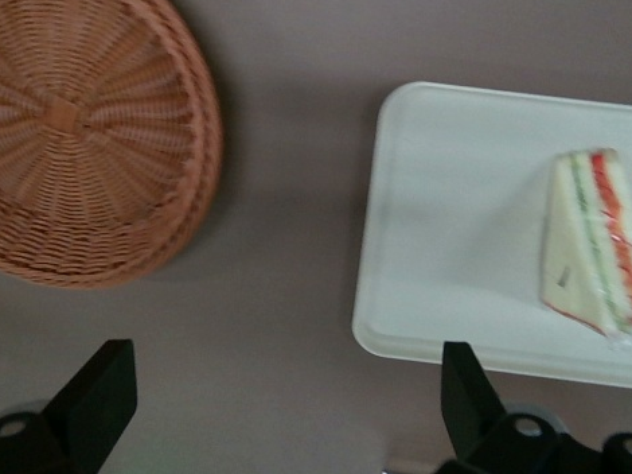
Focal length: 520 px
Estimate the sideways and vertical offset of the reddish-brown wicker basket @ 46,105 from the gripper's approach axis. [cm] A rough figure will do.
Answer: Move 23 centimeters to the left and 7 centimeters up.
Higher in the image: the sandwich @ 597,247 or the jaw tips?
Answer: In the image, the sandwich @ 597,247 appears higher than the jaw tips.
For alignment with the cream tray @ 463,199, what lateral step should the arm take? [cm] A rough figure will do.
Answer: It's 13 centimeters to the right.
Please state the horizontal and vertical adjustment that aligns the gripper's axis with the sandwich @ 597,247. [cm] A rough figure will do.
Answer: Aligning the claw with the sandwich @ 597,247 in the gripper's frame takes 22 centimeters to the right and 4 centimeters down.
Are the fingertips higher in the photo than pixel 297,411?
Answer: Yep.
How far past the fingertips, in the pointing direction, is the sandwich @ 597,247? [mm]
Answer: The sandwich @ 597,247 is 231 millimeters ahead.
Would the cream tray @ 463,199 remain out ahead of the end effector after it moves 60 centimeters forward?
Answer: nope
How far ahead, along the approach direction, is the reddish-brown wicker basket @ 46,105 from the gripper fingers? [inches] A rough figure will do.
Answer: That'd be 12 inches.
